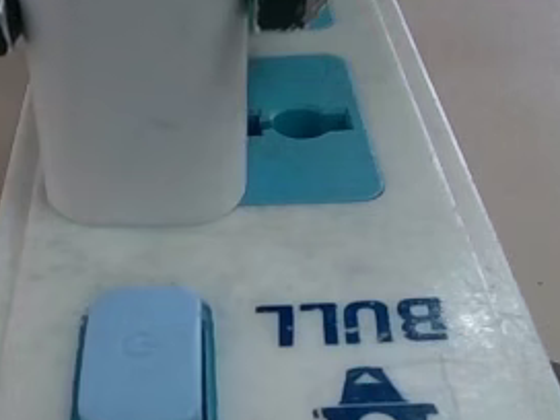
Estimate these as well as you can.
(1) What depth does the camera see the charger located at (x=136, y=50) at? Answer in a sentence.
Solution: The estimated depth of the charger located at (x=136, y=50) from the camera is 7.4 cm.
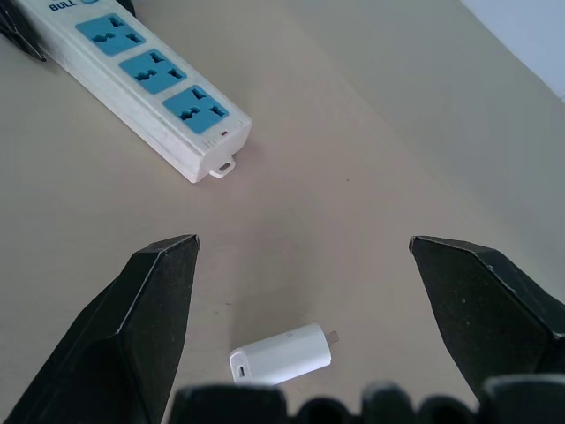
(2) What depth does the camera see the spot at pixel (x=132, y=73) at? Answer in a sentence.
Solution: The estimated depth of the spot at pixel (x=132, y=73) from the camera is 19.8 cm.
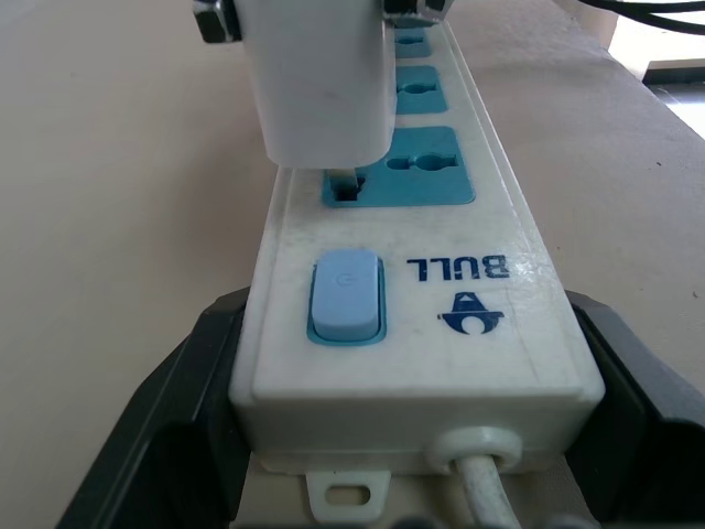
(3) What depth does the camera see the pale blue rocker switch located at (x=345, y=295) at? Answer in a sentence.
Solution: The estimated depth of the pale blue rocker switch located at (x=345, y=295) from the camera is 7.1 cm.
